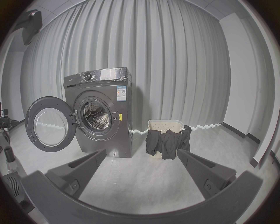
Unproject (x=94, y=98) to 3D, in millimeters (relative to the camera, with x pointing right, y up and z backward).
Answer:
(-361, 102, -535)

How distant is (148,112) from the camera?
47.46 inches

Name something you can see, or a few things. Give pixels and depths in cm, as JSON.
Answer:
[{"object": "basket", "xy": [166, 125], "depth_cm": 87.1}]

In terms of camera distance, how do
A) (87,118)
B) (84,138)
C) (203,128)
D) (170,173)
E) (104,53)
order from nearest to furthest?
(170,173), (84,138), (87,118), (104,53), (203,128)

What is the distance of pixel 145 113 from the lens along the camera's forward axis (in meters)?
1.157

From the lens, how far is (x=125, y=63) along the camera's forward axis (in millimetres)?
917

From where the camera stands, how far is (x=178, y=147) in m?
0.630

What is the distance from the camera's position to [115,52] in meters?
0.838

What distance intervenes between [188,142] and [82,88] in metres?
1.009

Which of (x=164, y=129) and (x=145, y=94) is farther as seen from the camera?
(x=145, y=94)

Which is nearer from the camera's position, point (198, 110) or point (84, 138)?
point (84, 138)

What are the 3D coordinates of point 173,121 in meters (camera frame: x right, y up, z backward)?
(0.397, -0.111, -0.859)

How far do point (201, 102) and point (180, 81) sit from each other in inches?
22.26

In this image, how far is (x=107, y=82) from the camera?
0.492 m

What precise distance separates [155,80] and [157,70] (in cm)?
14.9

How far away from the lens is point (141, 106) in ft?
3.646

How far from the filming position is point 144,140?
1034 mm

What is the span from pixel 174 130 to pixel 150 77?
0.803m
